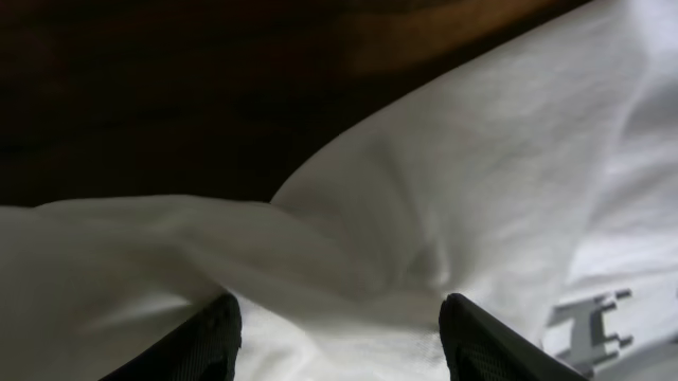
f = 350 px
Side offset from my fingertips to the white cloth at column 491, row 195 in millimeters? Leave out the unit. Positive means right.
51

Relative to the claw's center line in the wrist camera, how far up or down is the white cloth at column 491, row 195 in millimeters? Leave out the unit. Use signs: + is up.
21

